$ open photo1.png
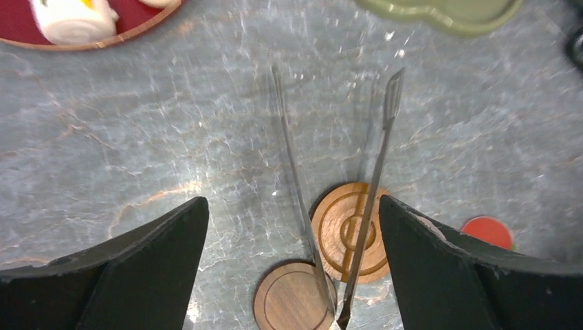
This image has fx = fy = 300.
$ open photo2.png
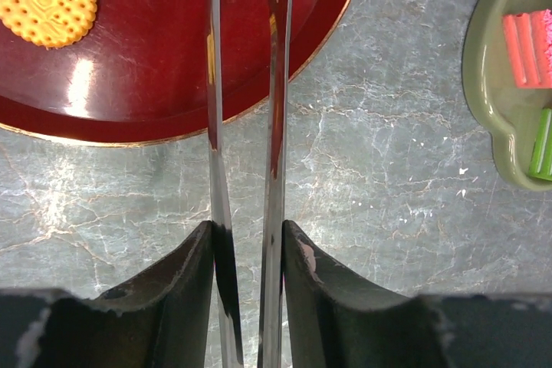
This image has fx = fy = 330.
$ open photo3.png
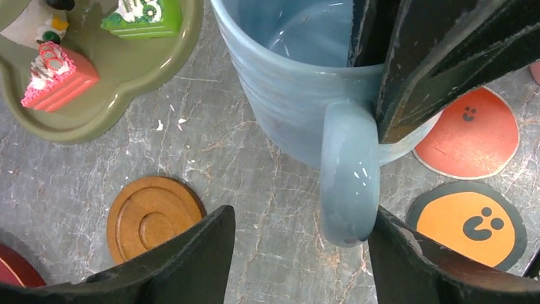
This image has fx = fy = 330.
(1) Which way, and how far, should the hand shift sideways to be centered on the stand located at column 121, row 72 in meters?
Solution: 0.185 left
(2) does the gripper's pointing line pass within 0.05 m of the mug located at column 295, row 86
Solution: nope
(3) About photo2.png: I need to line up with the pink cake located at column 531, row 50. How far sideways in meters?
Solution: 0.232 right
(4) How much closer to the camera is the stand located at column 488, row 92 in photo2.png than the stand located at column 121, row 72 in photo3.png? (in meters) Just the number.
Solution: 0.062
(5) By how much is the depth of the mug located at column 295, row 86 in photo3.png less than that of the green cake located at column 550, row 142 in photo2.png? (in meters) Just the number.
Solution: 0.226
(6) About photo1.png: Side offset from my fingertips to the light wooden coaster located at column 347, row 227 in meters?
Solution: 0.058 right
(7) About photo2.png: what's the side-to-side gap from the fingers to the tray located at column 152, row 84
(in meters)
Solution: 0.059 left
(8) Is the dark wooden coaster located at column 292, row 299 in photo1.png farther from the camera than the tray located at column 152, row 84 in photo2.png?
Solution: yep
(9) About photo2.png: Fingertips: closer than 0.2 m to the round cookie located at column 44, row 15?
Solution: yep
